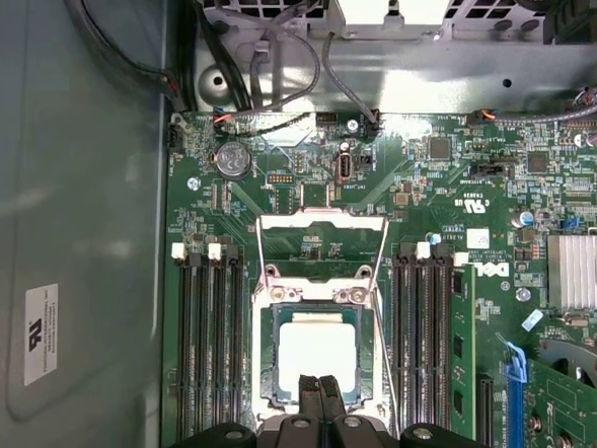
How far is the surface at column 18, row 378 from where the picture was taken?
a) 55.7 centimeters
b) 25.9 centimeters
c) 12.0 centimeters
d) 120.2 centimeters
c)
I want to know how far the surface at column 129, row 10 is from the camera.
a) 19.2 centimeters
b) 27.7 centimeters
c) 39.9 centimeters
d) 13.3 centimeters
a)
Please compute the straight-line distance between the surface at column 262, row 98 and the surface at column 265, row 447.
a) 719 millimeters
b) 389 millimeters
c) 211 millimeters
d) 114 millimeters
c)
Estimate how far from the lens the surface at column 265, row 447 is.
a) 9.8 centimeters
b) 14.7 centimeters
a)
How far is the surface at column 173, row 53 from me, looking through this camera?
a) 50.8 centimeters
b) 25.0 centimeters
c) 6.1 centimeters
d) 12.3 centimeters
b)
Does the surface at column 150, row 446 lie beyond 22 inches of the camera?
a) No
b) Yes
a)
